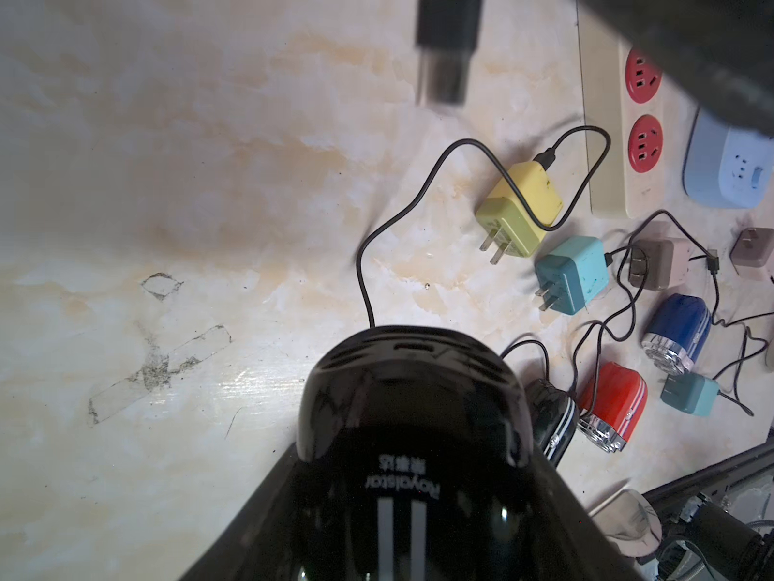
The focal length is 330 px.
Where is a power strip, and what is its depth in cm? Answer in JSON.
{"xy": [621, 81], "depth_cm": 21.7}
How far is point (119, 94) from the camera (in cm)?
13.6
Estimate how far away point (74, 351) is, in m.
0.145
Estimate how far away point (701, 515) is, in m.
0.402
